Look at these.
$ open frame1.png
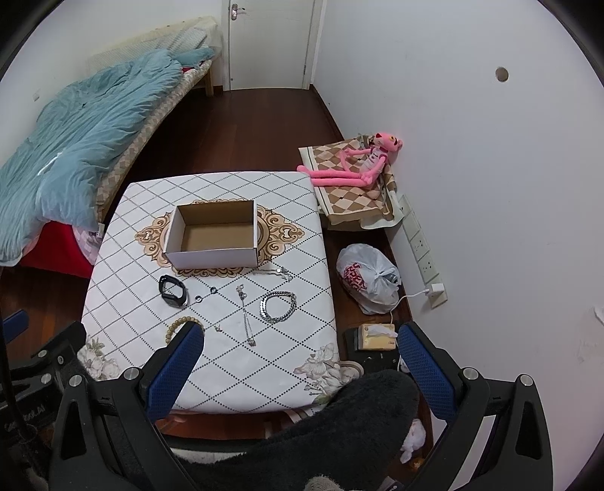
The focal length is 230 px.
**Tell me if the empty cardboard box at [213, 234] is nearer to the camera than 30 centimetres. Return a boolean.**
false

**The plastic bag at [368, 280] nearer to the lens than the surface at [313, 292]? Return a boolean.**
false

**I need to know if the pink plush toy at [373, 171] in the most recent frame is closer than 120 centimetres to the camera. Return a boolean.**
true

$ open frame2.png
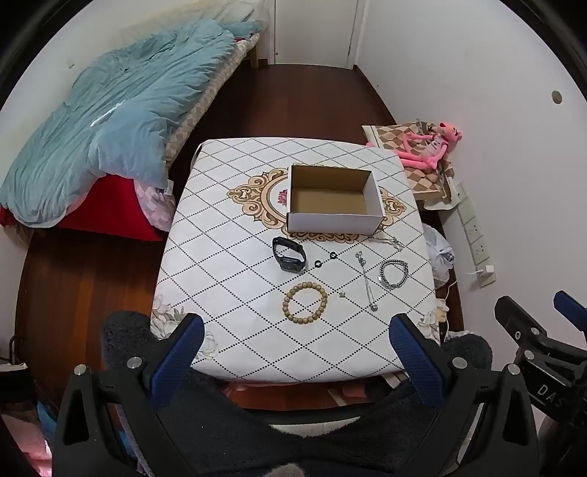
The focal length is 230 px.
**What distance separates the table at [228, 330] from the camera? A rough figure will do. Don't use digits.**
thirty-six centimetres

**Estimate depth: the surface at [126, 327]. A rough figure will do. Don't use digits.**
thirty centimetres

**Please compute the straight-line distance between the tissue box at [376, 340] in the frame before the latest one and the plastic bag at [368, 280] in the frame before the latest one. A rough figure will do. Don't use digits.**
twenty-two centimetres

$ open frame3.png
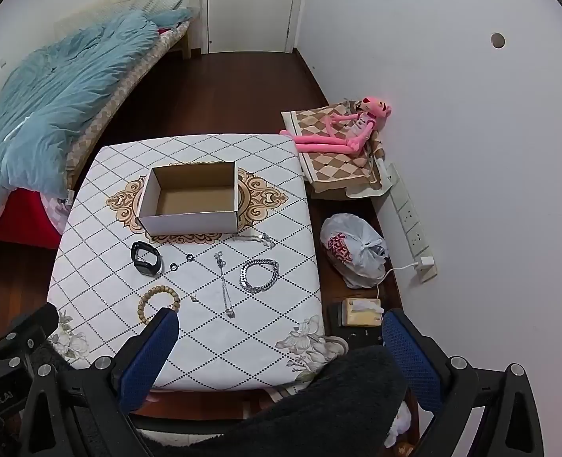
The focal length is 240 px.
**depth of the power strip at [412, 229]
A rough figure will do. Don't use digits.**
seventy-three centimetres

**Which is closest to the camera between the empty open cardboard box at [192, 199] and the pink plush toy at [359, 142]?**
the empty open cardboard box

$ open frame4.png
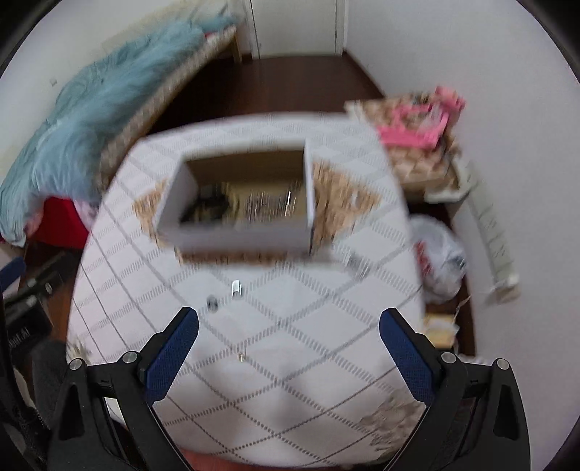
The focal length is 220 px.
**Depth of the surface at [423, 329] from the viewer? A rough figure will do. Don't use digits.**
twenty-two centimetres

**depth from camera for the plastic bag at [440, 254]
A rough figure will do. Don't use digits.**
fifty-three centimetres

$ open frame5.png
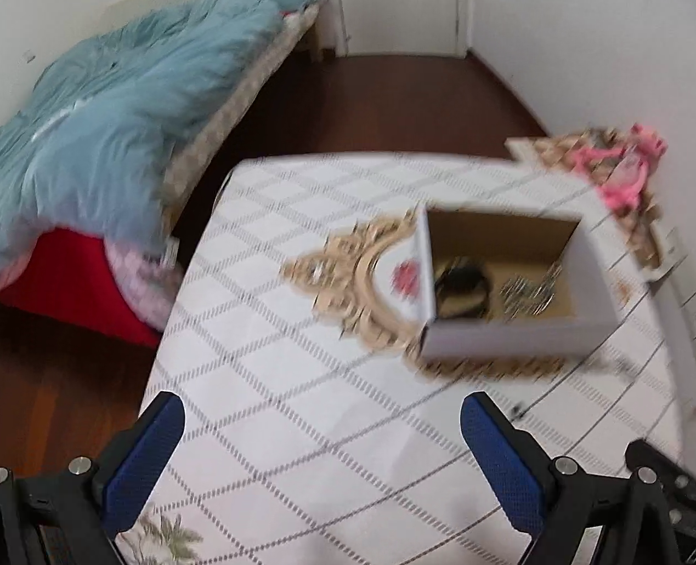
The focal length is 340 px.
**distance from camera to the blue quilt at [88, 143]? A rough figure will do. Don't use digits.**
thirty-four centimetres

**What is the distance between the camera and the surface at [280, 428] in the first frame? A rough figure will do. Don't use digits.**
sixty centimetres

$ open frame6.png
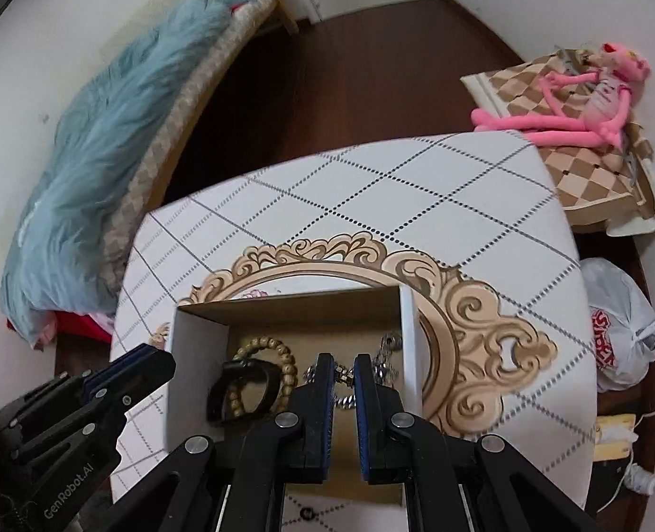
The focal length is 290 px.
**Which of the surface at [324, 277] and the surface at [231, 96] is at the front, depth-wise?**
the surface at [324, 277]

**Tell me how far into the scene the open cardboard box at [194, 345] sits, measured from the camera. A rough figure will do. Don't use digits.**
twenty-two centimetres

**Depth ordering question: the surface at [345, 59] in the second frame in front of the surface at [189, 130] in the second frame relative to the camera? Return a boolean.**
false

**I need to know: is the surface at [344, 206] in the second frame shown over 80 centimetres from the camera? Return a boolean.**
false

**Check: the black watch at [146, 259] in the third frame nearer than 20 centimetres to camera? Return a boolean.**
false

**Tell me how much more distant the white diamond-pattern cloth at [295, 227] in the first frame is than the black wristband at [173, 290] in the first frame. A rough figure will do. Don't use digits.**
eleven centimetres

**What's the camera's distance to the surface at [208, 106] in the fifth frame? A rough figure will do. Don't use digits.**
fifty-seven centimetres

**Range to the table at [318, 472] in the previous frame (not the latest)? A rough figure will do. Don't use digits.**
twenty-three centimetres

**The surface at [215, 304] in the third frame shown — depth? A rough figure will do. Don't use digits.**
thirty-eight centimetres

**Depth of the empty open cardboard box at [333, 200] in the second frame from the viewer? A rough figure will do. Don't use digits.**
forty-eight centimetres

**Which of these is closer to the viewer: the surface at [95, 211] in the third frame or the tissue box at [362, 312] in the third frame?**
the surface at [95, 211] in the third frame

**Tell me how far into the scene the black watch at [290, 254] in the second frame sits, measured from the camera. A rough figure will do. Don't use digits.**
forty-three centimetres

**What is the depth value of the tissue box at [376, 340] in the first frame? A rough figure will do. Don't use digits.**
seventy-six centimetres

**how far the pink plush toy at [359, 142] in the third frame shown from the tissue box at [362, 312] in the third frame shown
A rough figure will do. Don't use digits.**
fifty-nine centimetres

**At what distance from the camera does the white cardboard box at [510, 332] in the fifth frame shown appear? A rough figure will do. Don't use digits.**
twenty-three centimetres

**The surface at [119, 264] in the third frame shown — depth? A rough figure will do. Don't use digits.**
thirty-nine centimetres

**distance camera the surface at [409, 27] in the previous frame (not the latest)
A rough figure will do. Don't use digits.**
one hundred eighty-one centimetres

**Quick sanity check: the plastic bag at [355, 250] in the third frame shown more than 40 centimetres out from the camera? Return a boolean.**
true

